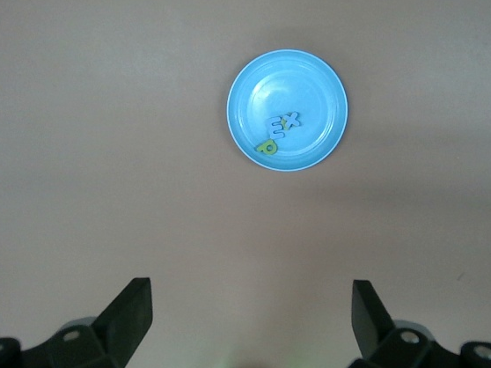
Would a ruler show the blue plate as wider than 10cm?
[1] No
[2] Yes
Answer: 2
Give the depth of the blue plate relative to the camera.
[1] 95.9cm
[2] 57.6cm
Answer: 2
